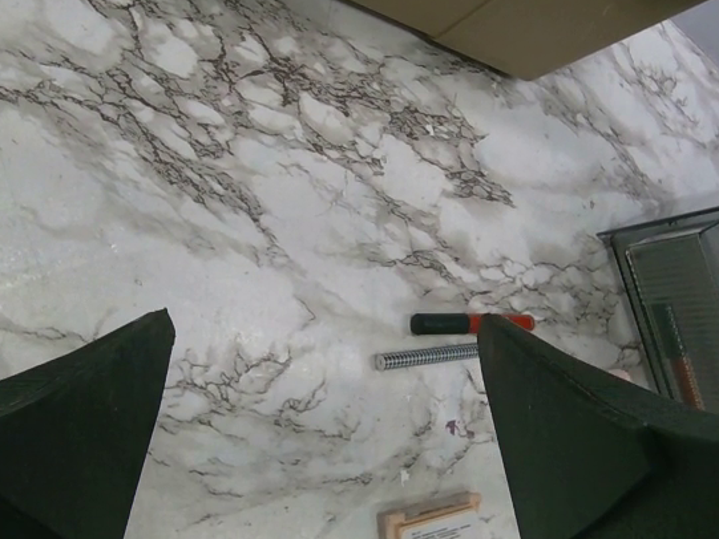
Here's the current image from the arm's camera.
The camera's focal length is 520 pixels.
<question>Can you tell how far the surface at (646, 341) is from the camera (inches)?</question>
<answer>18.0 inches</answer>
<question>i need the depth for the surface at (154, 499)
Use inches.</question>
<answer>9.0 inches</answer>
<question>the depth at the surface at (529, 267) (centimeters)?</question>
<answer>39.4 centimeters</answer>
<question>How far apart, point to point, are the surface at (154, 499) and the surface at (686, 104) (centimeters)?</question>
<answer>65.8 centimeters</answer>
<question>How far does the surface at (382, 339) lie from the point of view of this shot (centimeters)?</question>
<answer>30.9 centimeters</answer>
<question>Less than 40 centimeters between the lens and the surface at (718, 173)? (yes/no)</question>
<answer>No</answer>
